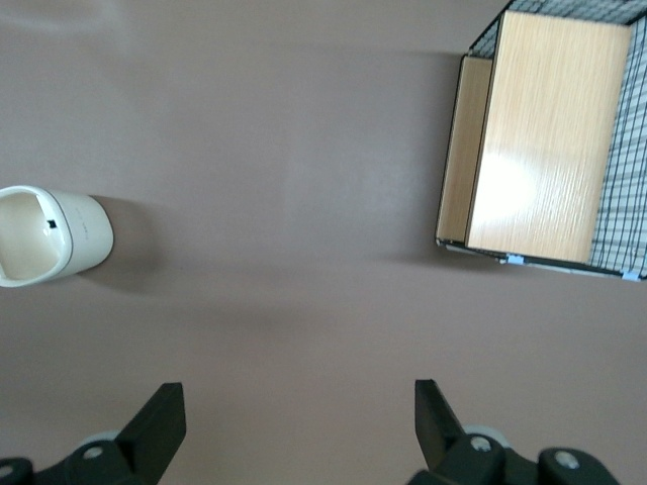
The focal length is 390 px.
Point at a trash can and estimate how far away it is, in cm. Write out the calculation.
Pixel: (51, 235)
Edge pixels: (58, 192), (58, 277)
Apparent span = 277 - 192 = 85 px
True span ≈ 11.6 cm
Depth = focal length × true span / apparent span = 390 × 11.6 / 85 = 53.2 cm
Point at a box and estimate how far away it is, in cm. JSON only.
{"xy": [541, 132], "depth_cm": 46.4}
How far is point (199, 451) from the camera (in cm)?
67.8
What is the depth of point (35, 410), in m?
0.674
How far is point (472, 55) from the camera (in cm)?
60.0
